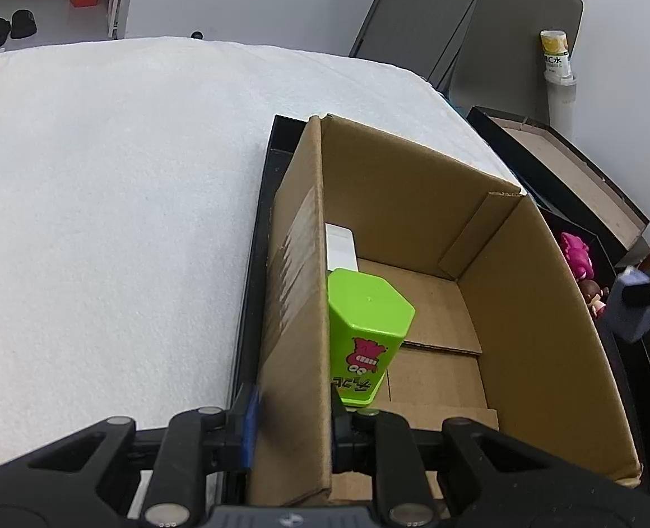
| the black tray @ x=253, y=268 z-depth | 22.5 cm |
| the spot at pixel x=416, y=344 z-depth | 25.5 cm |
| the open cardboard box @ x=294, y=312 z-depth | 14.7 cm |
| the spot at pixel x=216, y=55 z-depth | 45.3 cm |
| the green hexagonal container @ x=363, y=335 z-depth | 18.0 cm |
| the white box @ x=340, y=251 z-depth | 25.7 cm |
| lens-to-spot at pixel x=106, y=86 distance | 34.4 cm |
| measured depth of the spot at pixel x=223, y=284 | 24.8 cm |
